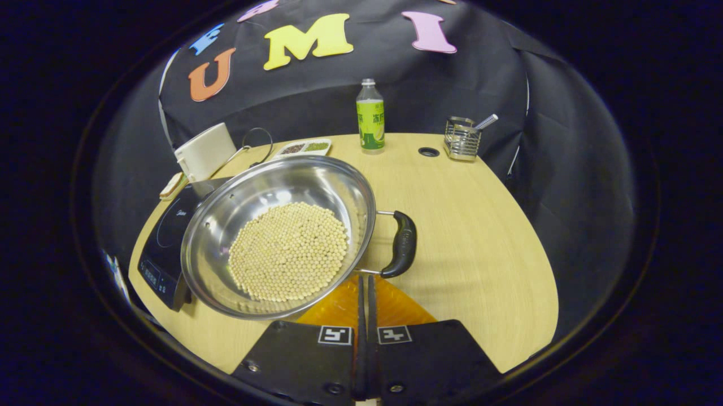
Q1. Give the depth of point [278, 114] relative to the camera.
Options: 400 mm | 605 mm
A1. 605 mm

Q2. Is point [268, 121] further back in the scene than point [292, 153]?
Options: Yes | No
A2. Yes

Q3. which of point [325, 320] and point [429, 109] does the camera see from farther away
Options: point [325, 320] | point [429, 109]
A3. point [429, 109]

